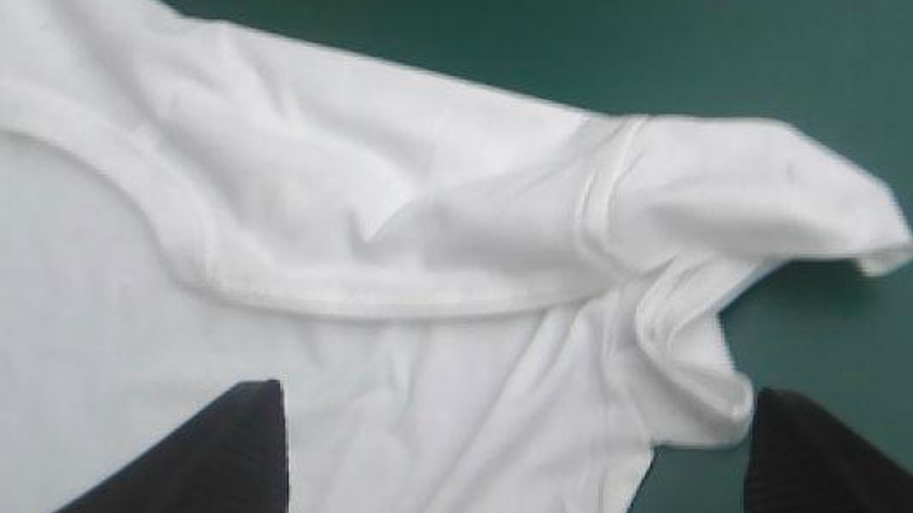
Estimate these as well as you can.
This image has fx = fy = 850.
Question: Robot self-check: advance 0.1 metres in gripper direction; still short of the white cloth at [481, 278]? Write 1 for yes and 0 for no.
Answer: 1

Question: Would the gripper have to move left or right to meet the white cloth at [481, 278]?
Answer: left

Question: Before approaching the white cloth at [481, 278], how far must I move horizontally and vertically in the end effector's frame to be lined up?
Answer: left 0.013 metres / down 0.079 metres

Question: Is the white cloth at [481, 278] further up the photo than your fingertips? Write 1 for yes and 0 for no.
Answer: 1

